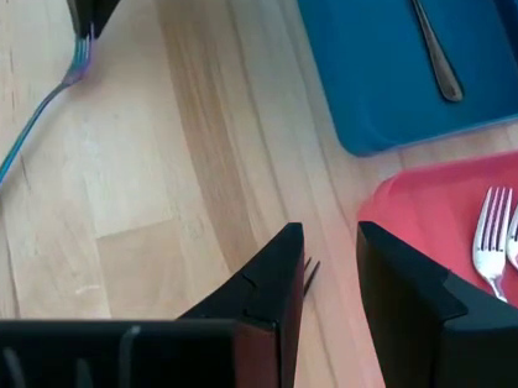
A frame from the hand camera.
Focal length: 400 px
Operator: Panning which way, left or right, would be a mistake if you want the dark utensil at column 449, row 84 centred in the shot?
Robot: left
Operator: Coming at the fork at column 495, row 210 from the side opposite the gripper: is that from the right or left in the image?
Robot: right
Operator: After a quarter turn clockwise of the image, which of the dark utensil at column 449, row 84 or the fork at column 495, row 210 lies closer to the right edge?
Robot: the dark utensil
